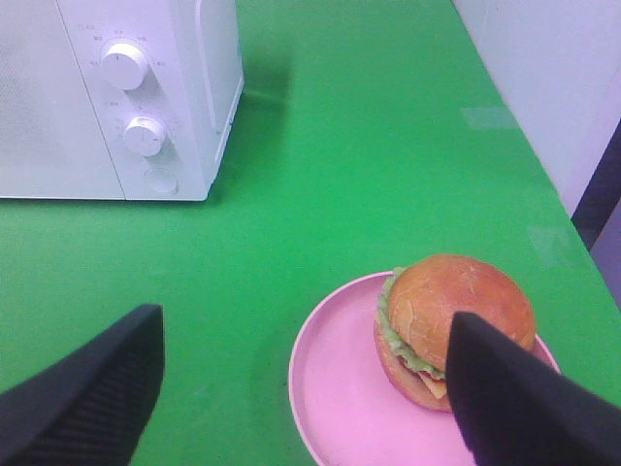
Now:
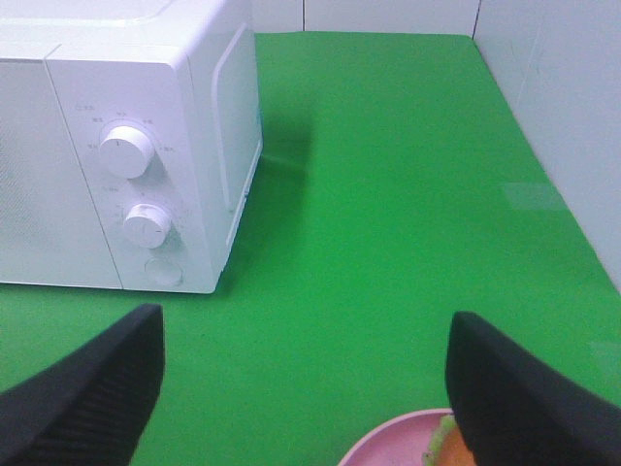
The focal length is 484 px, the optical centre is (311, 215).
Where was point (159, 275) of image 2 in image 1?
[157, 184]
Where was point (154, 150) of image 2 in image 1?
[148, 65]
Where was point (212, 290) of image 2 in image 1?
[205, 198]
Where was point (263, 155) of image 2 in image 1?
[245, 91]
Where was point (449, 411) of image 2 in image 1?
[402, 272]
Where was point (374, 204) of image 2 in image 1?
[346, 129]
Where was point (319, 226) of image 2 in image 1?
[297, 148]
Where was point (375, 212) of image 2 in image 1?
[347, 135]
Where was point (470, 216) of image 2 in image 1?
[431, 135]
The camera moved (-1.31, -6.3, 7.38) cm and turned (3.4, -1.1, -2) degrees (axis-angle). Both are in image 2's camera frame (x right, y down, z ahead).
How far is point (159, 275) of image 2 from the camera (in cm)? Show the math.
Match in image 1: (157, 184)
Lens distortion: small
Corrected for the turn = (157, 184) rotated by (-3.4, 1.1, 2) degrees = (168, 208)
Parallax in y = 208 − 275 = -67 px
Pixels from centre = 208 − 215 = -7 px
Depth = (focal length × move down − pixels from centre × move ahead) / parallax = (484 × (-6.3) − (-7) × 7.38) / (-67) = (-3049.2 − (-51.66)) / (-67) = -2997.54 / (-67) = 44.7 cm
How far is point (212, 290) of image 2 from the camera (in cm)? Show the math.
Match in image 1: (205, 198)
Lens distortion: small
Corrected for the turn = (205, 198) rotated by (-3.4, 1.1, 2) degrees = (215, 223)
Parallax in y = 223 − 290 = -67 px
Pixels from centre = 223 − 215 = 8 px
Depth = (focal length × move down − pixels from centre × move ahead) / parallax = (484 × (-6.3) − 8 × 7.38) / (-67) = (-3049.2 − 59.04) / (-67) = -3108.24 / (-67) = 46.4 cm
